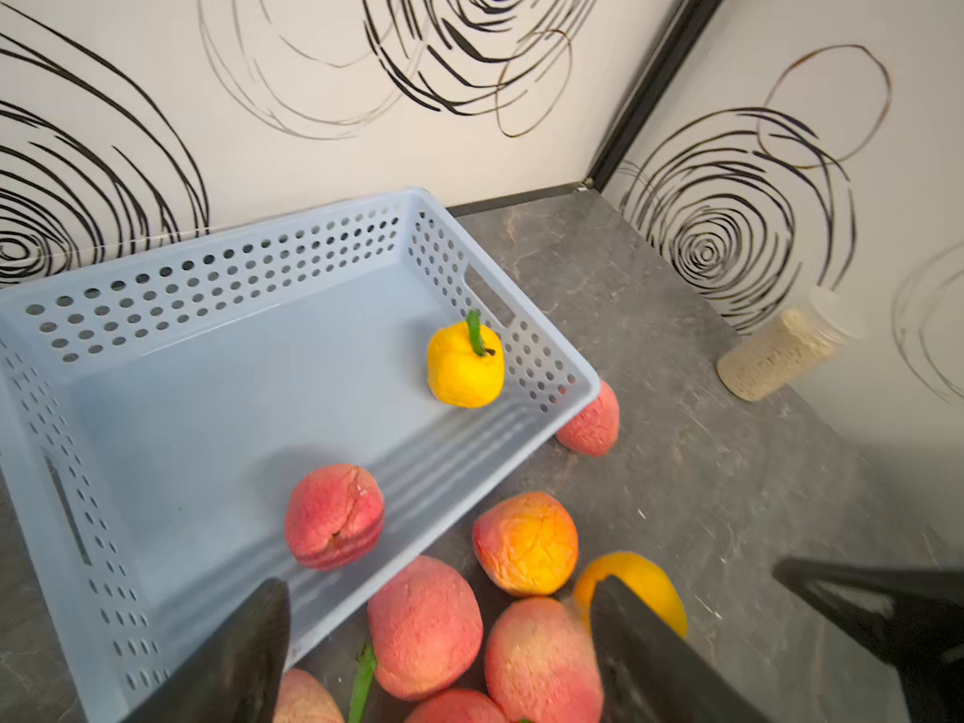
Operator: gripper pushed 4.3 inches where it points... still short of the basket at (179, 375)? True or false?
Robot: true
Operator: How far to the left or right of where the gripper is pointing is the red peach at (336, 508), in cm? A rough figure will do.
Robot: 6 centimetres to the left.
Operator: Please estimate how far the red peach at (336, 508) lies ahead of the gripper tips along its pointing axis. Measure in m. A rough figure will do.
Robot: 0.12 metres along the approach axis.
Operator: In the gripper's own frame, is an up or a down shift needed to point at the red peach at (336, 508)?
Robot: It's down in the gripper's frame.
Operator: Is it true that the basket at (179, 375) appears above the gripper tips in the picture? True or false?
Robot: True.
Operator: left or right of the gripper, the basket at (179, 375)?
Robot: It's left for the basket at (179, 375).
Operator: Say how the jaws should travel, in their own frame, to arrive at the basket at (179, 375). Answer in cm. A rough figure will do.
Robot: Move 20 centimetres to the left, 6 centimetres down and 22 centimetres forward.
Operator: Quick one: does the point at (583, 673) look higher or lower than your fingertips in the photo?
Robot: In the photo, the point at (583, 673) appears lower than the fingertips.
